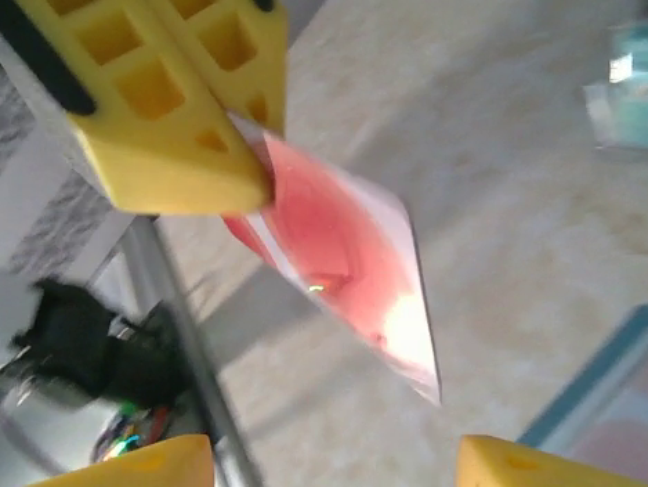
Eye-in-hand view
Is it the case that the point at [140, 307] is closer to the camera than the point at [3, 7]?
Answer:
No.
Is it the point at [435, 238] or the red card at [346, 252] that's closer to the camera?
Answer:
The red card at [346, 252].
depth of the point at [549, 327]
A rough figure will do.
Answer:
About 29 centimeters.
